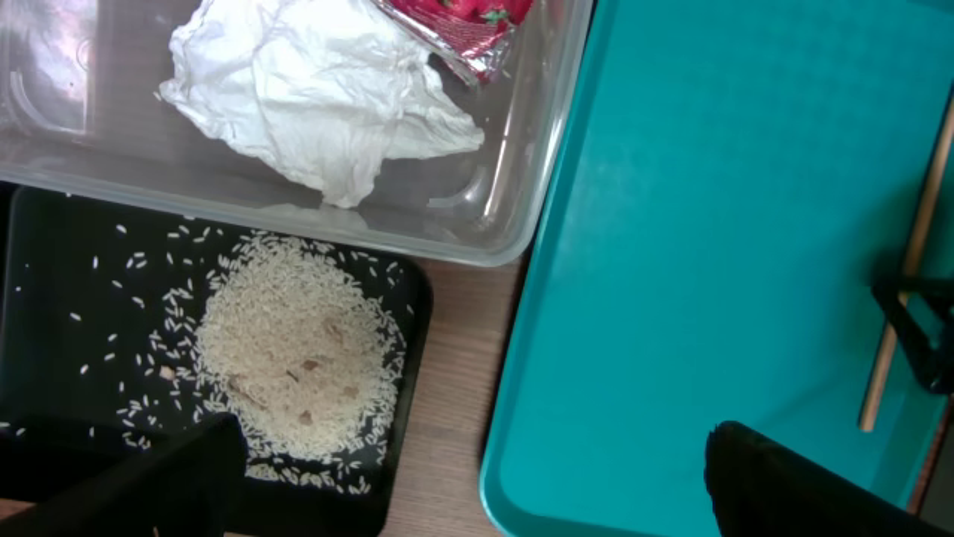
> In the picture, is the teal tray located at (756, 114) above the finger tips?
yes
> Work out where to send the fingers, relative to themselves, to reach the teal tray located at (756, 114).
17.6 centimetres right, then 2.7 centimetres up, then 24.7 centimetres forward
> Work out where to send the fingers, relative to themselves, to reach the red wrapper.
0.7 centimetres left, then 7.5 centimetres up, then 21.6 centimetres forward
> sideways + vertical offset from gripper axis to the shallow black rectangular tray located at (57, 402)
27.1 centimetres left, then 14.0 centimetres down
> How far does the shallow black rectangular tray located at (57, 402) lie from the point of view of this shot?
30.8 centimetres
